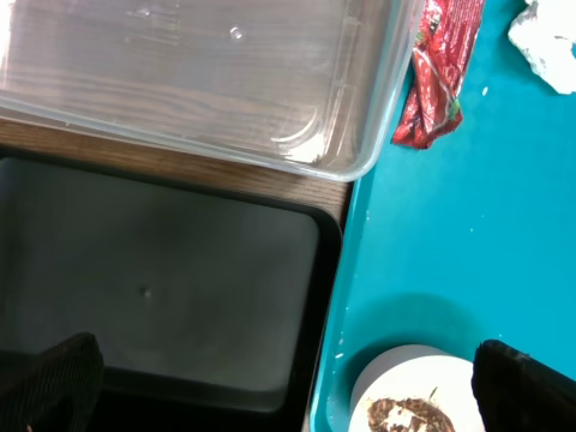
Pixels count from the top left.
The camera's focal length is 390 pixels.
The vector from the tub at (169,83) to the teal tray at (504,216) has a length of 0.281 m.
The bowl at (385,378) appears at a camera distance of 0.287 m.
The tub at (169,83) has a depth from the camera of 0.288 m.
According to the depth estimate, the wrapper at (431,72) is 0.279 m from the camera.
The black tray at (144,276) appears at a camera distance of 0.304 m.
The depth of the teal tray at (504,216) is 0.311 m.
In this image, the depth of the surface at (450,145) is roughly 0.303 m.
